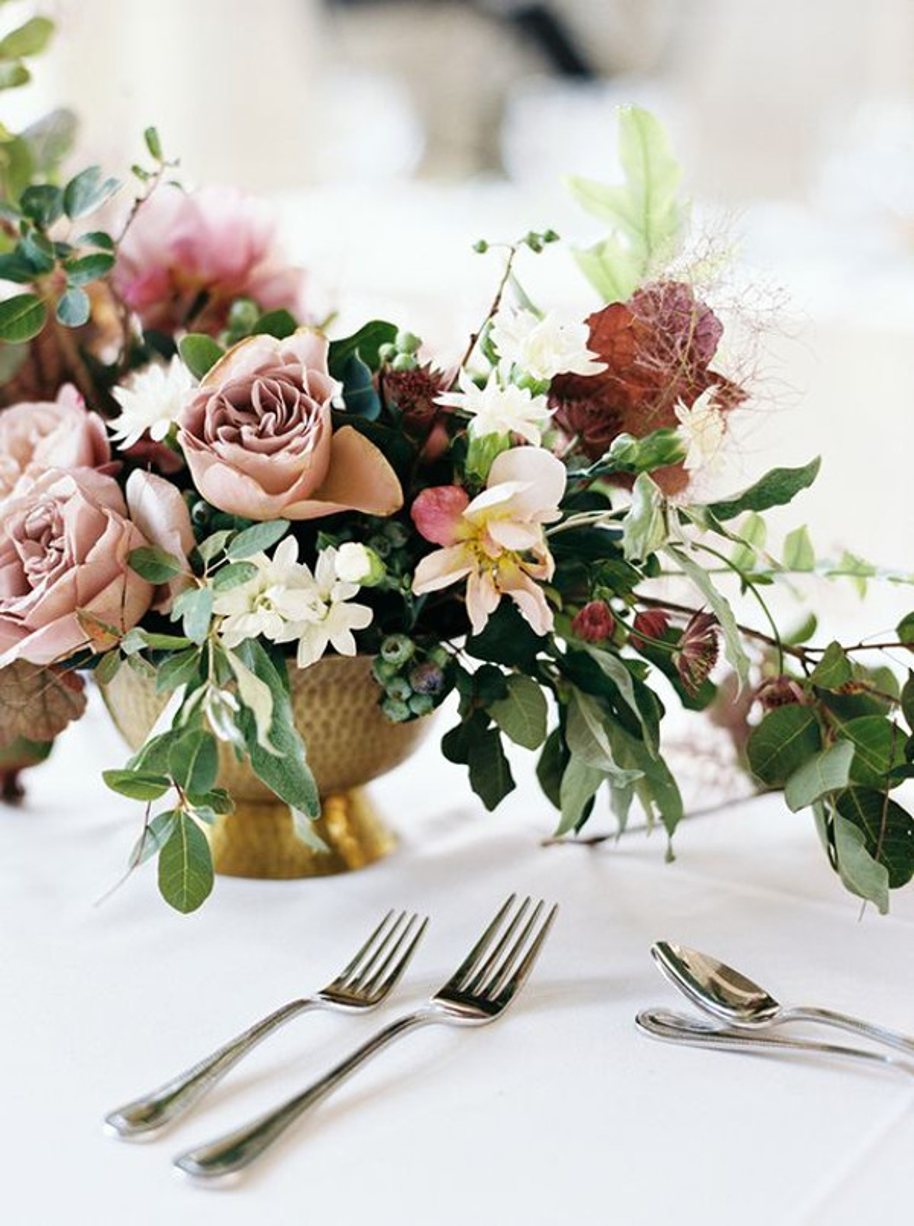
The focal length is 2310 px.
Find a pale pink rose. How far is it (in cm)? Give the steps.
Position in the image: (281, 437)
Opposite edges: (204, 379), (392, 514)
Apparent span = sqrt((392 - 204)**2 + (514 - 379)**2) = 231 px
Real span ~ 9.9 cm
Depth = focal length * real span / apparent span = 2310 * 9.9 / 231 = 99.0 cm
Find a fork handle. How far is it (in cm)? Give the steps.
Position in the image: (291, 1111)
Opposite edges: (191, 1174), (431, 1010)
Apparent span = sqrt((431 - 191)**2 + (1174 - 1010)**2) = 291 px
Real span ~ 11.0 cm
Depth = focal length * real span / apparent span = 2310 * 11.0 / 291 = 87.3 cm
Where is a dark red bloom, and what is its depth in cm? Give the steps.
Position in the image: (645, 372)
Opposite edges: (579, 448), (701, 302)
Apparent span = sqrt((701 - 579)**2 + (448 - 302)**2) = 190 px
Real span ~ 8.3 cm
Depth = focal length * real span / apparent span = 2310 * 8.3 / 190 = 100.9 cm
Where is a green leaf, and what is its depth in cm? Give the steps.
Position in the image: (632, 207)
Opposite edges: (616, 300), (651, 114)
Apparent span = sqrt((651 - 616)**2 + (300 - 114)**2) = 189 px
Real span ~ 8.8 cm
Depth = focal length * real span / apparent span = 2310 * 8.8 / 189 = 107.6 cm
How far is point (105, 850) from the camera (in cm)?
117.2
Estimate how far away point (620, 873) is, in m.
1.14
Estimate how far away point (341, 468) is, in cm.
100.7
